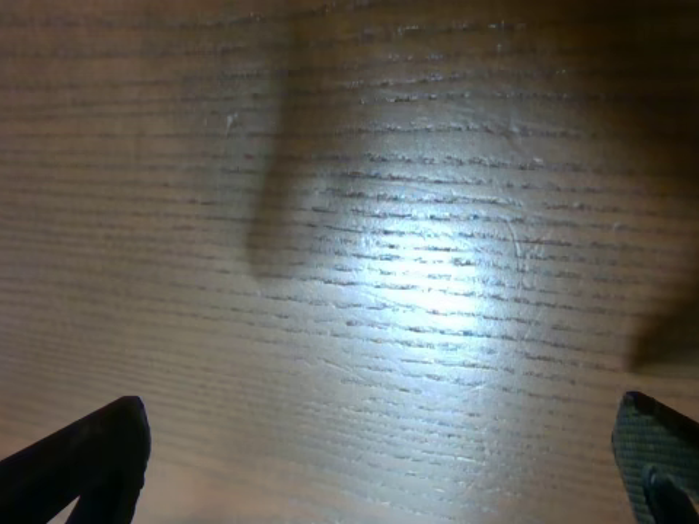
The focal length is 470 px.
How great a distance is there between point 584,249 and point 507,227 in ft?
0.05

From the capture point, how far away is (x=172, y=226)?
0.12 metres

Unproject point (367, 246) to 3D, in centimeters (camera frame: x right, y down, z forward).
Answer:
(0.4, -0.3, 10.3)

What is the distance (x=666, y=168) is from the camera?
0.08m

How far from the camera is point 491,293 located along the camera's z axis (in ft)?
0.33

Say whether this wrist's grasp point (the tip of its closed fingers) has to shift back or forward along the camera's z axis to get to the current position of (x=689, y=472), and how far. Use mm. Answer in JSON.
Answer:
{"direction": "back", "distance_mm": 25}

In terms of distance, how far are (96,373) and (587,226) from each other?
156 mm

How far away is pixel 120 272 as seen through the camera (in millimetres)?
131

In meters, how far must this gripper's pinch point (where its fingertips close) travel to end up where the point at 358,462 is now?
0.06

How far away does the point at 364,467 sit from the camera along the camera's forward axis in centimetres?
14.8

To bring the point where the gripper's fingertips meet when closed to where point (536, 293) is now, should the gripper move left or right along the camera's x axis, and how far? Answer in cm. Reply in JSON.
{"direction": "right", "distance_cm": 3.3}

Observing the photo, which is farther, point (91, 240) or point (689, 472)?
point (91, 240)

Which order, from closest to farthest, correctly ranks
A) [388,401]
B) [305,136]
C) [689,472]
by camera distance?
[689,472] < [305,136] < [388,401]

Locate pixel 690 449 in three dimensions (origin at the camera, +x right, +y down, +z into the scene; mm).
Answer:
(53, 29, 70)

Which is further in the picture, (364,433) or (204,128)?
(364,433)

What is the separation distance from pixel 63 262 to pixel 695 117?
15.1cm

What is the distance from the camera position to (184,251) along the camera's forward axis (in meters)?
0.12

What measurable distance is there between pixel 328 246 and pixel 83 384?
11.7 centimetres

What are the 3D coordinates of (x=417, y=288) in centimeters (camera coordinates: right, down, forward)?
(1.5, 0.6, 10.5)

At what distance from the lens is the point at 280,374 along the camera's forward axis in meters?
0.14

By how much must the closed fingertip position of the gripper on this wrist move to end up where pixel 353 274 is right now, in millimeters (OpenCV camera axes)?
(-4, -32, 13)

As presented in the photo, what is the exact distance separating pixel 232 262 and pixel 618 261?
0.279 feet

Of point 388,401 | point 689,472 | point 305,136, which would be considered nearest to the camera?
point 689,472

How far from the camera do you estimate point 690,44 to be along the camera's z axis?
66 mm

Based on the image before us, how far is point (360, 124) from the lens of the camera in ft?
0.29

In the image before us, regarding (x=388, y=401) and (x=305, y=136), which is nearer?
(x=305, y=136)
